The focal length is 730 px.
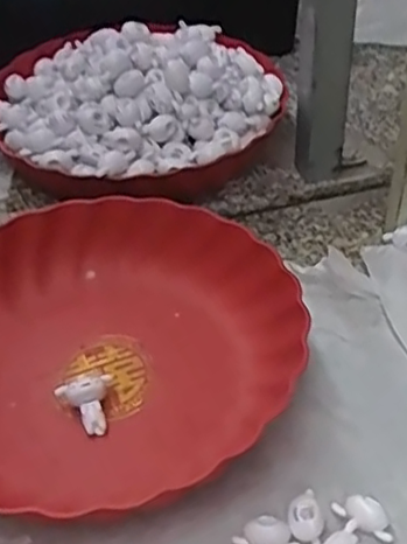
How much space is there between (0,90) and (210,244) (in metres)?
0.277

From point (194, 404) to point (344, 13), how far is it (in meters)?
0.292

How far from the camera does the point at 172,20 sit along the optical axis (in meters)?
0.696

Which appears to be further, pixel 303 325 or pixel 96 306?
pixel 96 306

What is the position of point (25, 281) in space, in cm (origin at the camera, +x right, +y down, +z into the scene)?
(-12.4, 0.7, 51.9)

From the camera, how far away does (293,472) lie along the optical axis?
400 mm

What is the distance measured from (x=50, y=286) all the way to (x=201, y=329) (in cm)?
11.5

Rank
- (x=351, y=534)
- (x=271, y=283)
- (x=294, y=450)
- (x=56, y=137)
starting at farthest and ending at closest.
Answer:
1. (x=56, y=137)
2. (x=271, y=283)
3. (x=294, y=450)
4. (x=351, y=534)

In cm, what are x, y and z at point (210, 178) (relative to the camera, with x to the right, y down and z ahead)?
(0.6, -7.1, 56.9)

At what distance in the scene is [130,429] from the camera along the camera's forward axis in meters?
0.436

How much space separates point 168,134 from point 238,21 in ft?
0.687

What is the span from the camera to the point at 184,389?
18.15 inches

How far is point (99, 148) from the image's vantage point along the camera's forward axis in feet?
1.829

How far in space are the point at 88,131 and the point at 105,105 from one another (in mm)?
26

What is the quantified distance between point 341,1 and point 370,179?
162 millimetres

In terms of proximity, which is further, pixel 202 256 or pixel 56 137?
pixel 56 137

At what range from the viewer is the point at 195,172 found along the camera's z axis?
0.554 metres

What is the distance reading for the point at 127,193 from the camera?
0.543 m

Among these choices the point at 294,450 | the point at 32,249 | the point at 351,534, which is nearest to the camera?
the point at 351,534

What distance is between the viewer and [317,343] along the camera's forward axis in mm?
473

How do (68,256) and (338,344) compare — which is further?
(68,256)

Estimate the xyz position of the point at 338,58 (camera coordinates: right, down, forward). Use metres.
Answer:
(0.099, -0.155, 0.543)

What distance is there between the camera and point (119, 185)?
544 mm
